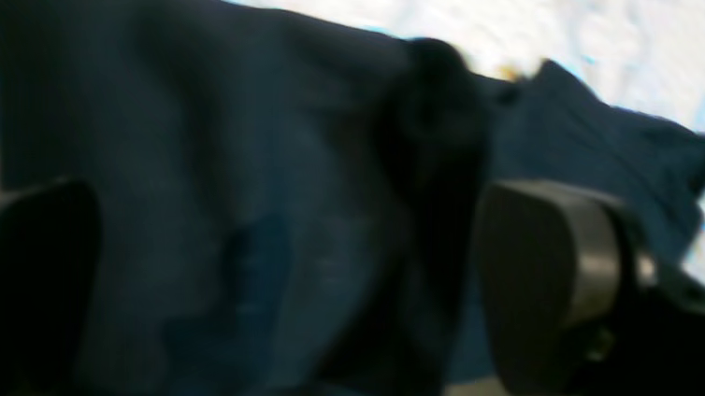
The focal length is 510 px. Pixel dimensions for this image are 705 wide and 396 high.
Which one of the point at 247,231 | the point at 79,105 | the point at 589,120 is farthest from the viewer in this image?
the point at 589,120

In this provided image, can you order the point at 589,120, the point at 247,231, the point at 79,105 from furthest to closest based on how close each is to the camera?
the point at 589,120
the point at 247,231
the point at 79,105

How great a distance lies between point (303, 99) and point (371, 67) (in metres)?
0.036

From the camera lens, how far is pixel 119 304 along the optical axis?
0.183 m

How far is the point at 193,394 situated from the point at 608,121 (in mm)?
297

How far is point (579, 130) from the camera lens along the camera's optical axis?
1.095 feet

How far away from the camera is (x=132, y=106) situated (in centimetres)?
15.5

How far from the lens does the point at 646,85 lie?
1.438 ft

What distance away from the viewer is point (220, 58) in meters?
0.192

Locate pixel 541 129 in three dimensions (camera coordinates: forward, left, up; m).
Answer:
(0.322, -0.112, 0.040)

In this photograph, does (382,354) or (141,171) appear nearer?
(141,171)

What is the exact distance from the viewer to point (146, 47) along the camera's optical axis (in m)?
0.163

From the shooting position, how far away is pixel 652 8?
431 mm

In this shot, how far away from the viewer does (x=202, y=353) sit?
0.204 metres

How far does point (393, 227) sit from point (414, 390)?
8.4 centimetres

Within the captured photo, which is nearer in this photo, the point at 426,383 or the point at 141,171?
the point at 141,171

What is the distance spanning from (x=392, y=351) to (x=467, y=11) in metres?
0.196

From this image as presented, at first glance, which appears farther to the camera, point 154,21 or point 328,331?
point 328,331

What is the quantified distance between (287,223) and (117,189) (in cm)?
8.0

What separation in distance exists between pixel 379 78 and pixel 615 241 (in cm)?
17.4

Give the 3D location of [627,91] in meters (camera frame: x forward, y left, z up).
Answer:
(0.423, -0.211, 0.080)

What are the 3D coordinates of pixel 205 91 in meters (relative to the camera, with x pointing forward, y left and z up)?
(0.190, 0.056, 0.039)

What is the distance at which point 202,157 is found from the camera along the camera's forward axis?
0.196 m
